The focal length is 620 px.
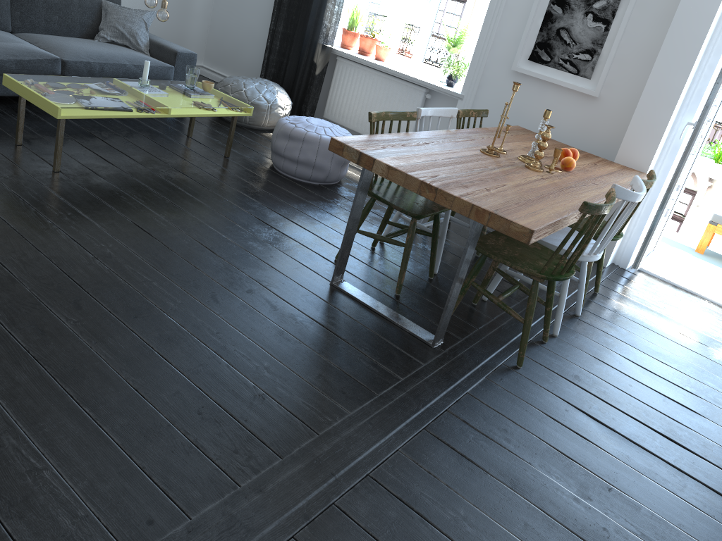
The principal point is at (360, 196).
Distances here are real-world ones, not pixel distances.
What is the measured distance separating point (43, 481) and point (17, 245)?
1314 mm

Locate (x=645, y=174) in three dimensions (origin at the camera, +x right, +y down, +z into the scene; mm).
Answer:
(1869, -146, 4078)

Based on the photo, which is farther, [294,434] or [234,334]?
[234,334]

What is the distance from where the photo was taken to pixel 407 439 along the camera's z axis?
2129 mm

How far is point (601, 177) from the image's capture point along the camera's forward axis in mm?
3595

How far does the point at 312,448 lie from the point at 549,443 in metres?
0.93

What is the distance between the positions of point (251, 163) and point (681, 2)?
3.01m

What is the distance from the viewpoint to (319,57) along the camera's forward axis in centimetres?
565

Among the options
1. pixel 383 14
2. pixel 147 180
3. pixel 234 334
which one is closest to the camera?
pixel 234 334

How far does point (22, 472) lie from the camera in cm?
162

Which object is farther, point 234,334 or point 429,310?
point 429,310

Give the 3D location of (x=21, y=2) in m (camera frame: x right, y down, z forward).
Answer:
(-2.59, -1.48, 4.74)

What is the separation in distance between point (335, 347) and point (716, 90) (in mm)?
3012

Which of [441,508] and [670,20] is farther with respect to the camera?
[670,20]

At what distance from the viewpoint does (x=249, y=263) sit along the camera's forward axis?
303 centimetres

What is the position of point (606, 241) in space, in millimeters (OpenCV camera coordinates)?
(1218, 226, 3087)

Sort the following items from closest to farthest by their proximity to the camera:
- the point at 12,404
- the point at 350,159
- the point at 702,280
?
the point at 12,404 < the point at 350,159 < the point at 702,280

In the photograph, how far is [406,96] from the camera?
538cm

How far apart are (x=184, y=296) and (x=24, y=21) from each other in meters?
3.35

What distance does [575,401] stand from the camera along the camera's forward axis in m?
2.64

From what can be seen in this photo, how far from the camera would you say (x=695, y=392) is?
9.83ft

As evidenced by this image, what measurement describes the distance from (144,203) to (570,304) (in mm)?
2457

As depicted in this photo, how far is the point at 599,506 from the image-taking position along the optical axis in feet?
6.81
